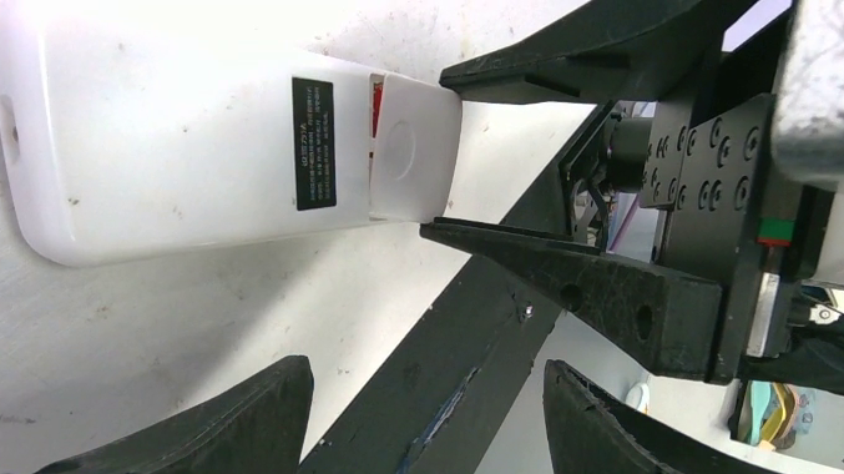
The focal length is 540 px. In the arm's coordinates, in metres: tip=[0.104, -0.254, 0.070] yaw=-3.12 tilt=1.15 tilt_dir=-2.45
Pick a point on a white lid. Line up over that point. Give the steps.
White lid: pixel (419, 115)
Where the gripper would land: (266, 330)
Error right in the image ≈ 0.050 m
Error up in the image ≈ 0.069 m
Image right, in the arm's axes = (cos(yaw), sin(yaw)) = (cos(-3.12), sin(-3.12)) = (-1.000, -0.022)
Image up, in the arm's axes = (-sin(yaw), cos(yaw)) = (0.022, -1.000)
Move = error right × image right + error up × image up = 0.050 × (-1.000, -0.022) + 0.069 × (0.022, -1.000) = (-0.048, -0.070) m
Target = tip + move = (0.104, -0.254) + (-0.048, -0.070) = (0.056, -0.324) m
Length of the move = √((-0.048)² + (-0.070)²) = 0.085 m
Lined up to begin with (within 0.02 m)? 0.085 ≥ 0.02, so no
